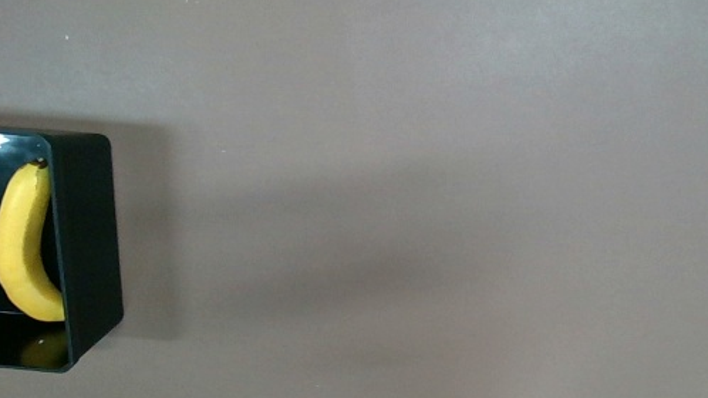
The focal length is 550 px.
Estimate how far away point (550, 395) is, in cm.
64.0
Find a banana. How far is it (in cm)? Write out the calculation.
Position in the image: (23, 277)
Endpoints: (17, 173), (32, 315)
Size in the image = sqrt((32 - 17)**2 + (315 - 173)**2) = 143 px
Physical size ~ 15.1 cm
Depth = focal length * physical size / size in the image = 550 * 15.1 / 143 = 58.1 cm
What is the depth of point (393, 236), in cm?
60.5
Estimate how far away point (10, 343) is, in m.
0.589
